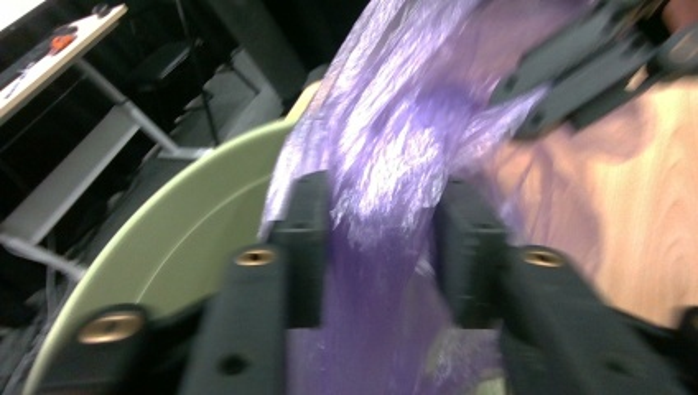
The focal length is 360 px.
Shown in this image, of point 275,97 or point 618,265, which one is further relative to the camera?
point 275,97

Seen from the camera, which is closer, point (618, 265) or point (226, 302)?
point (226, 302)

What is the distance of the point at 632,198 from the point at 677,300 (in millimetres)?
89

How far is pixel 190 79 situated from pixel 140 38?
30.8 centimetres

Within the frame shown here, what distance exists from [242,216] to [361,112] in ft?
0.46

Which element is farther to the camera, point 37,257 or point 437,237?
point 37,257

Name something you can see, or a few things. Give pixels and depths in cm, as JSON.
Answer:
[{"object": "bag", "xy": [387, 165], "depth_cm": 10.4}]

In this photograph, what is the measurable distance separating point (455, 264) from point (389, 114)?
57 mm

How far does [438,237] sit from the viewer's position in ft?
0.31

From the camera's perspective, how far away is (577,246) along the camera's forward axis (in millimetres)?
294

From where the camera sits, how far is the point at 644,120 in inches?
13.24

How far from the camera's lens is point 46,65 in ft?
3.92

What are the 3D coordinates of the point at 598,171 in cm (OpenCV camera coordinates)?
(23.0, -2.4, 32.6)

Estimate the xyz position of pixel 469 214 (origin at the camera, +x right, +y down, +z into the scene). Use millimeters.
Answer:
(28, 4, 84)

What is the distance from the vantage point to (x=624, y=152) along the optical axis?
326 mm

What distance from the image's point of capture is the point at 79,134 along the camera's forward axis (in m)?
1.73

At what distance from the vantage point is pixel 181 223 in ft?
0.72

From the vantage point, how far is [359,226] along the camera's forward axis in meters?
0.10
